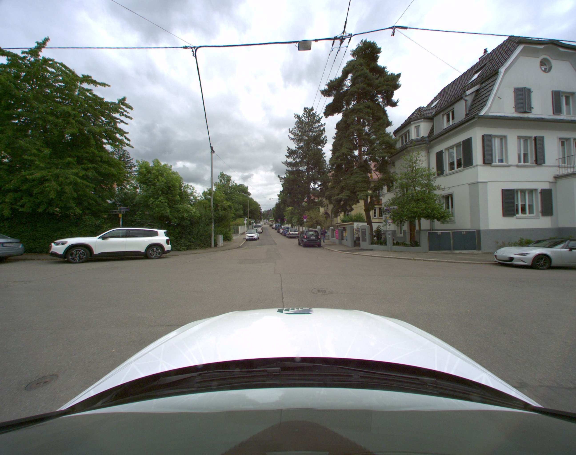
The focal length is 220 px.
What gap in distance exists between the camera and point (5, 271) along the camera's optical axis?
25.4 feet

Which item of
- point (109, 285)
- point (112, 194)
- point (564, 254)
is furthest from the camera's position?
point (112, 194)

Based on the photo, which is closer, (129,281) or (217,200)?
(129,281)

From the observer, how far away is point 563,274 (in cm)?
717

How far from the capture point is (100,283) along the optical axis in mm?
6180

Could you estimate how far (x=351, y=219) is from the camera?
36.5 m

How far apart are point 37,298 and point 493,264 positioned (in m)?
15.8

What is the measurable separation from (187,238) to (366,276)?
1421 centimetres

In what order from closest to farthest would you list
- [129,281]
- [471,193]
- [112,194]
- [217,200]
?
[129,281] → [471,193] → [112,194] → [217,200]

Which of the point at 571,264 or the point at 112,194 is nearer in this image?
the point at 571,264

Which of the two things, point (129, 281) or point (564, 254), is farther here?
point (564, 254)

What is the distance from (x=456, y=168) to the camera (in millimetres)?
17137

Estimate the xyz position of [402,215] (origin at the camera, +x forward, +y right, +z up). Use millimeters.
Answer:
(14102, 7202, 710)

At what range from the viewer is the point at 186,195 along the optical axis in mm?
16997

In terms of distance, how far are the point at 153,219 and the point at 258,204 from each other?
52076 mm

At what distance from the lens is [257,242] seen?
25.2 metres

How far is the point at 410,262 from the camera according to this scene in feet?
33.7

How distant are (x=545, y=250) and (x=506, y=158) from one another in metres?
7.94

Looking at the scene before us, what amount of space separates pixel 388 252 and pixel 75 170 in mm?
18656

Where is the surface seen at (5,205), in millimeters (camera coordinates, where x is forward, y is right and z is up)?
(10459, -13888, 1012)

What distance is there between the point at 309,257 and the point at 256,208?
2179 inches

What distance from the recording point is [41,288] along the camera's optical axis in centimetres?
565

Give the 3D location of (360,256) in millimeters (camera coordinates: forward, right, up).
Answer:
(12657, 4040, -1778)
